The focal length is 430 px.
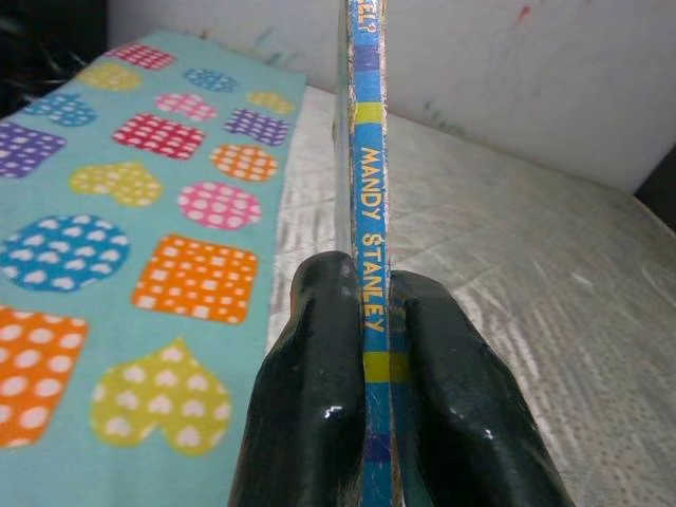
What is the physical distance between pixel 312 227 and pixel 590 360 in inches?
19.88

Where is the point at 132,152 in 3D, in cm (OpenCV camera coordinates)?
(-34.7, -16.2, 70.7)

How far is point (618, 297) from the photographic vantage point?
0.902 metres

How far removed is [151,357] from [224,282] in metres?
0.140

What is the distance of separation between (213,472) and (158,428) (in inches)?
2.57

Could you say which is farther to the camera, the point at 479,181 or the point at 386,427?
the point at 479,181

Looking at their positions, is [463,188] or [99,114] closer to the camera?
[99,114]

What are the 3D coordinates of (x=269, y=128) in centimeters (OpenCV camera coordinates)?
(-16.0, -27.1, 94.8)

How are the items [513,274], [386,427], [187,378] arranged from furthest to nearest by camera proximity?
[513,274], [187,378], [386,427]

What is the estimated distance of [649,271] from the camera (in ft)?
3.492

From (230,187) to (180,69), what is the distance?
479 mm

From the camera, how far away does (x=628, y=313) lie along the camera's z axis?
2.836ft

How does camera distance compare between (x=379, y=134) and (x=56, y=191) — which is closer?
(x=379, y=134)

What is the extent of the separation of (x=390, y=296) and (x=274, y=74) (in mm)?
1251

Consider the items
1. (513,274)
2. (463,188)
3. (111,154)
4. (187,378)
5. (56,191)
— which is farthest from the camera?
(463,188)

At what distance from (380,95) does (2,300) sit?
499mm

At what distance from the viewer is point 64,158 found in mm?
639

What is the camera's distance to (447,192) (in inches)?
39.98

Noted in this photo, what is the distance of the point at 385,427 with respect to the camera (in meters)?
0.080

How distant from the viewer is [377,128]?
0.317 feet

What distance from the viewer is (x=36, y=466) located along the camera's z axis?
338mm

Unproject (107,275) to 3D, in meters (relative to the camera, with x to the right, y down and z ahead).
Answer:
(-0.277, 0.029, 0.503)

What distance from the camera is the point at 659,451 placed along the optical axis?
1.913 feet
